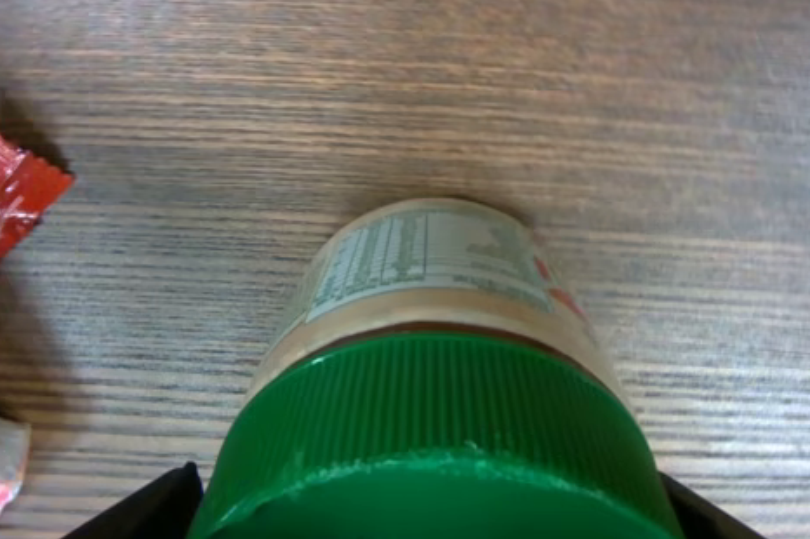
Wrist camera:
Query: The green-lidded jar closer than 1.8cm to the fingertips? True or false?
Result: False.
